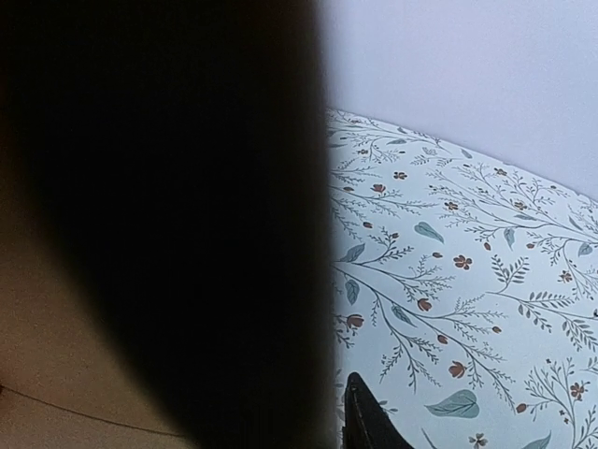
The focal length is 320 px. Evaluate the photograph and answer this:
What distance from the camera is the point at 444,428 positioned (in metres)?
0.143

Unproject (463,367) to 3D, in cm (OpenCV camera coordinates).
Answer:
(10.5, 9.3, 17.2)

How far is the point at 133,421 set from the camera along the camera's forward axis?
0.152m

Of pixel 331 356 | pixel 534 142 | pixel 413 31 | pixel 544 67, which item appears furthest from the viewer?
pixel 413 31

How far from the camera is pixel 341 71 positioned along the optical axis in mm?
494

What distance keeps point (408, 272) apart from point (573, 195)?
288 mm

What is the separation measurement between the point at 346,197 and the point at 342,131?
175 mm

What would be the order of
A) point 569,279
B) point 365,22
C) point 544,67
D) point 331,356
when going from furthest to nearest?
point 365,22 > point 544,67 > point 569,279 > point 331,356

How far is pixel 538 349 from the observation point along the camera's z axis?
170 millimetres

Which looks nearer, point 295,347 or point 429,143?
point 295,347

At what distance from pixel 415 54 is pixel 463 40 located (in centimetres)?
7.8

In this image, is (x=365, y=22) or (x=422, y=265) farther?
(x=365, y=22)

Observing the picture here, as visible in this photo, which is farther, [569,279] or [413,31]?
[413,31]

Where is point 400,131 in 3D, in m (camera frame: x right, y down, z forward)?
(0.152, -0.138, 0.454)

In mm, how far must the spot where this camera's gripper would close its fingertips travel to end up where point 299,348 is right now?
108

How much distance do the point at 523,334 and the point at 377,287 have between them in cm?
12.0

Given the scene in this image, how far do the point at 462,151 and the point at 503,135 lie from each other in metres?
0.064

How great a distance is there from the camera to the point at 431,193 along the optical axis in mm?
322

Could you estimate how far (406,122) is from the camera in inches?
18.23

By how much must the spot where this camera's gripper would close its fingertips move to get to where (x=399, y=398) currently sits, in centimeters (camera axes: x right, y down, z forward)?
(5.7, 5.1, 6.9)

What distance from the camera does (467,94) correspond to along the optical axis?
1.218 feet

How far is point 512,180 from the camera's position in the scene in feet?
1.115

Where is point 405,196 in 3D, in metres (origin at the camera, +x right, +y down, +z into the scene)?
(0.109, -0.027, 0.320)

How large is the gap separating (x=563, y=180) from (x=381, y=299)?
334 millimetres

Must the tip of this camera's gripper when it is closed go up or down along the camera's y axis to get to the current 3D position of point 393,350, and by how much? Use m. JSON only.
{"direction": "down", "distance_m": 0.030}

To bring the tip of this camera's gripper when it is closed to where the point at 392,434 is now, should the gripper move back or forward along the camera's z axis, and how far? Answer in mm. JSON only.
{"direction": "back", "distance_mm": 35}

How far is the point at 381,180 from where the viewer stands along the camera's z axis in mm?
348
